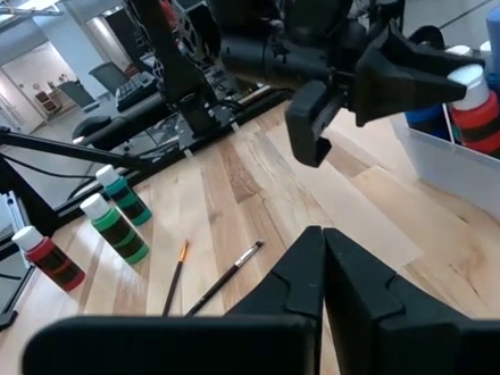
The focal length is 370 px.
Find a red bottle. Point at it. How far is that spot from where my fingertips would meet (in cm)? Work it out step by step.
Where the fingertips would meet: pixel (324, 242), depth ~ 10.9 cm
Red bottle: pixel (44, 255), depth ~ 47.3 cm
Ahead = object depth - fingertip depth = 47.3 - 10.9 = 36.4 cm
Right of the fingertips ~ -32.5 cm
Down from the fingertips ~ 8.0 cm
Distance = sqrt(ahead**2 + right**2 + down**2) = sqrt(36.4**2 + (-32.5)**2 + 8.0**2) = 49.4 cm
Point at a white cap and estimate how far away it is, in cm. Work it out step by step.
Position in the image: (468, 75)
Opposite edges: (463, 67), (473, 108)
Size in pixels = sqrt((473 - 463)**2 + (108 - 67)**2) = 42 px
Real size ~ 3.2 cm
Distance = focal length * real size / size in pixels = 370 * 3.2 / 42 = 28.2 cm
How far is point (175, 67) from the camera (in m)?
0.661
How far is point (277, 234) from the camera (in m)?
0.403
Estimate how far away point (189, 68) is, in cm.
67.6
